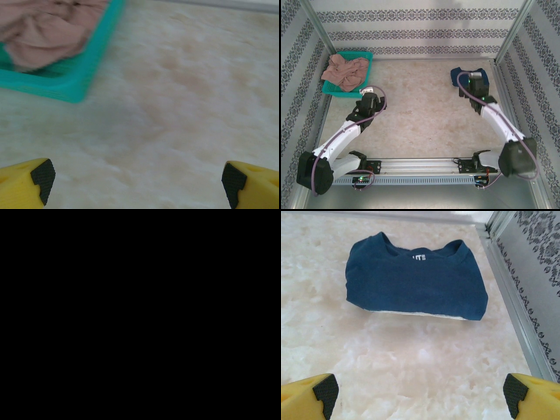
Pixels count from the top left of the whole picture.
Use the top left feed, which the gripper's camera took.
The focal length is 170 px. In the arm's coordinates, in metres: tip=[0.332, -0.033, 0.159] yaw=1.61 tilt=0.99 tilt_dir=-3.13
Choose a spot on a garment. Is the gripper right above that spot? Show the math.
Garment: at (43, 30)
Going straight down, the gripper lands at: (131, 190)
Error right in the image ≈ -0.171 m
Error up in the image ≈ 0.261 m
Image right, in the arm's axes = (cos(yaw), sin(yaw)) = (cos(1.61), sin(1.61)) = (-0.039, 0.999)
Image up, in the arm's axes = (-sin(yaw), cos(yaw)) = (-0.999, -0.039)
Move = error right × image right + error up × image up = -0.171 × (-0.039, 0.999) + 0.261 × (-0.999, -0.039) = (-0.254, -0.181) m
Goal = tip + move = (0.332, -0.033) + (-0.254, -0.181) = (0.078, -0.214) m
Distance to move = √((-0.254)² + (-0.181)²) = 0.312 m
Lined up (within 0.02 m)? 0.312 ≥ 0.02, so no
